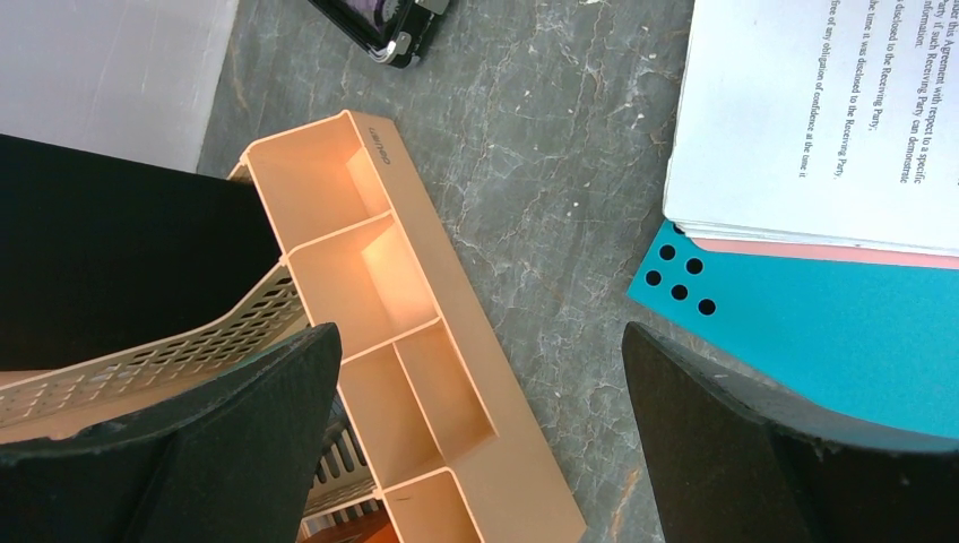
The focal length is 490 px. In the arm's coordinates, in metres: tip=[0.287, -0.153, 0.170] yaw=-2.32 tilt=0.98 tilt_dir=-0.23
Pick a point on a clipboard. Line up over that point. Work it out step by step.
Clipboard: at (844, 327)
Where the gripper would land: (636, 289)
Offset right in the image ≈ 0.092 m
Offset up in the image ≈ -0.012 m
Image right, in the arm's axes = (cos(yaw), sin(yaw)) = (cos(-2.32), sin(-2.32)) = (-0.681, -0.732)
Image up, in the arm's axes = (-sin(yaw), cos(yaw)) = (0.732, -0.681)
Move = offset right × image right + offset up × image up = 0.092 × (-0.681, -0.732) + (-0.012) × (0.732, -0.681) = (-0.071, -0.059) m
New position = tip + move = (0.287, -0.153) + (-0.071, -0.059) = (0.216, -0.212) m
Distance to move = √((-0.071)² + (-0.059)²) = 0.092 m
Already lined up (within 0.02 m)? 0.092 ≥ 0.02, so no
